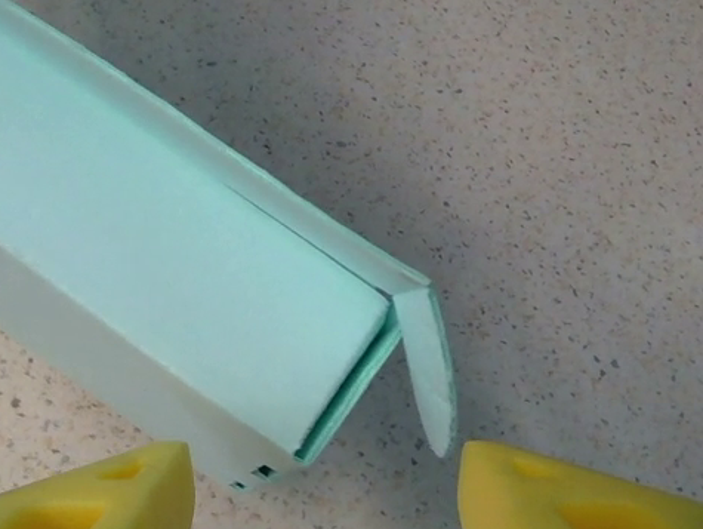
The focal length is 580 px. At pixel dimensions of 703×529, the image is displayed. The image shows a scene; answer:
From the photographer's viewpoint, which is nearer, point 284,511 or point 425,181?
point 284,511

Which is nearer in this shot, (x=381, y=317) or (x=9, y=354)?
(x=381, y=317)

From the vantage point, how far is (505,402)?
0.260 m

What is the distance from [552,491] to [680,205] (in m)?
0.310

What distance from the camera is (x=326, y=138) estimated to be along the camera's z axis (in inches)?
12.01

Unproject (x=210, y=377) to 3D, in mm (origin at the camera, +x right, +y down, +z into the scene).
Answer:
(-26, 21, 107)

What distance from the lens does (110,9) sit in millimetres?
315

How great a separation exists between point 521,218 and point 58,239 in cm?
24.7

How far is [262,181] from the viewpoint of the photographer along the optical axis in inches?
4.39

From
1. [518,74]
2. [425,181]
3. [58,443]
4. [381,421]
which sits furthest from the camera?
[518,74]

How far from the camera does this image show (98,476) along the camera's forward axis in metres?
0.077

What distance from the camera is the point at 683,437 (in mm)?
270

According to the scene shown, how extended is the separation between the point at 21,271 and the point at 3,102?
1.34 inches

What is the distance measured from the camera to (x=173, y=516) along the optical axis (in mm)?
83

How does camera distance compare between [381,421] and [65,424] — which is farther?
[381,421]

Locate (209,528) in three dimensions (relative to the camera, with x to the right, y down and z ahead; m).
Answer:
(-0.053, 0.098, 0.213)

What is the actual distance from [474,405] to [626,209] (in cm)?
14.9

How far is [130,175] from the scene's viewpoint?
4.45 inches

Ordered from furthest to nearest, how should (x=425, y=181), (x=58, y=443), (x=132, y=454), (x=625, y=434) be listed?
(x=425, y=181), (x=625, y=434), (x=58, y=443), (x=132, y=454)

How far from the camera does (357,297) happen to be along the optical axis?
118mm

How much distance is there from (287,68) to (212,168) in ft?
0.738

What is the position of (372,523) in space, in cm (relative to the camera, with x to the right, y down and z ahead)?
(0.8, 10.0, 22.6)

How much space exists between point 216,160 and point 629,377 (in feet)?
0.783
